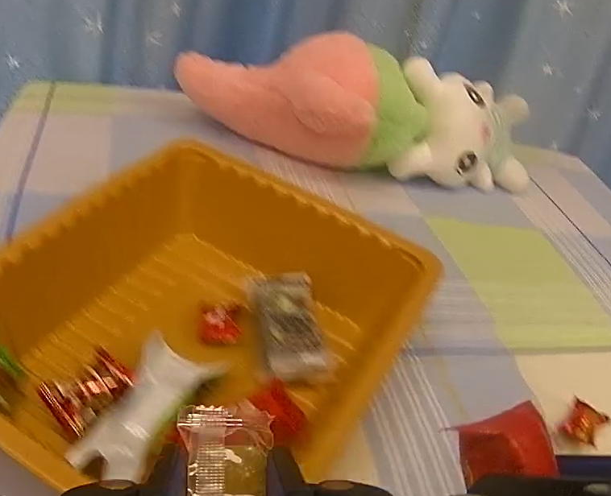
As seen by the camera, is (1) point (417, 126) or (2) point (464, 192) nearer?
(1) point (417, 126)

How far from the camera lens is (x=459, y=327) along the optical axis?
0.453 m

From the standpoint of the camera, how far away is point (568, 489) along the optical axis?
0.165 metres

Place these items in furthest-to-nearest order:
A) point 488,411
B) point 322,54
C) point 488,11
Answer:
point 488,11
point 322,54
point 488,411

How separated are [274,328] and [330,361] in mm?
40

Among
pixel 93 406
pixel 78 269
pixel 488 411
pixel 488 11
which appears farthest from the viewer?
pixel 488 11

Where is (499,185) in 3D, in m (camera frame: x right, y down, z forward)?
(0.229, -0.077, 0.684)

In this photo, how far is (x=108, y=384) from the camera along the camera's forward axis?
0.993 feet

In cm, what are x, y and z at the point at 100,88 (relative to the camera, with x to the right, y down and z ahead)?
(-23.7, -19.5, 66.9)

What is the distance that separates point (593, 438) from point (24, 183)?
489 mm

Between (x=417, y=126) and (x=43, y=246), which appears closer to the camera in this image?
(x=43, y=246)

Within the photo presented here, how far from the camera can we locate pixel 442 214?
0.590 metres

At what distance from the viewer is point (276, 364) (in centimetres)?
34.4

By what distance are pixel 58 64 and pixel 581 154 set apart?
2.885 feet

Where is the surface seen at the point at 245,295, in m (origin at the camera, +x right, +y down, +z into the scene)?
(-0.041, 0.033, 0.413)

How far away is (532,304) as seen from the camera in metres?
0.502

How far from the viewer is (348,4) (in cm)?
70.2

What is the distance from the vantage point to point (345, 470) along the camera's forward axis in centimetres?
32.2

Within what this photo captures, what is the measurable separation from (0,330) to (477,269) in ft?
1.296

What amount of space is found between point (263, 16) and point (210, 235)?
1.547 ft

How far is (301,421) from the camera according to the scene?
0.308m

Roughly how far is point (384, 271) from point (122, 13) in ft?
1.637

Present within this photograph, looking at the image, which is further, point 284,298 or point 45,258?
point 284,298
